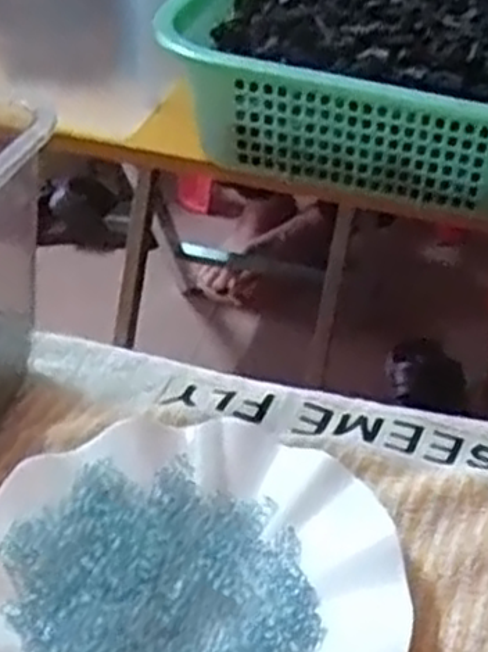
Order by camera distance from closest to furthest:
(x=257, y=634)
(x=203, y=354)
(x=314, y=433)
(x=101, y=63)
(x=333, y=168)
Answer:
(x=257, y=634), (x=314, y=433), (x=333, y=168), (x=101, y=63), (x=203, y=354)

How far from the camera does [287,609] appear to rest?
391 mm

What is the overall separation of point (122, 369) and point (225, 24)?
0.32 metres

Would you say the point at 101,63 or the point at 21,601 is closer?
the point at 21,601

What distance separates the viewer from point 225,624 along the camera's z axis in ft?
1.26

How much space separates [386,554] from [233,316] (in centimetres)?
101.2

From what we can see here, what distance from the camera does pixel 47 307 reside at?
4.921ft

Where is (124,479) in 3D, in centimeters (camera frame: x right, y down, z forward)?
(-5.3, 6.8, 43.3)

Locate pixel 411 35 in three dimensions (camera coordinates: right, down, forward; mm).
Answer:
(128, -223, 735)

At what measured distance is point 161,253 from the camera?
1.34m

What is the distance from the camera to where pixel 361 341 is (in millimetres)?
1505

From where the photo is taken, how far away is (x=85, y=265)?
1496 millimetres

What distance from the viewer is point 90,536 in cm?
40.9

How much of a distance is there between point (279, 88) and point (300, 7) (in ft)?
0.48

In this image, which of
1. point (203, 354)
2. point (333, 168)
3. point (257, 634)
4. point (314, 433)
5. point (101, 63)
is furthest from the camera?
point (203, 354)

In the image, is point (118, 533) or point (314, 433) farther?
point (314, 433)

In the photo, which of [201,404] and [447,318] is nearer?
[201,404]

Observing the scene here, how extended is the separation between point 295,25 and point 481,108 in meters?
0.20

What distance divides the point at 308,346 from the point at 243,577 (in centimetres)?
102.9

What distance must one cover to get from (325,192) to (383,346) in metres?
0.86

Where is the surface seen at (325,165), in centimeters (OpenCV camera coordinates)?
(5.5, -10.7, 64.6)

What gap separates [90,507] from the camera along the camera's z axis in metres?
0.42

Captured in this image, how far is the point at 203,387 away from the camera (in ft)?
1.66
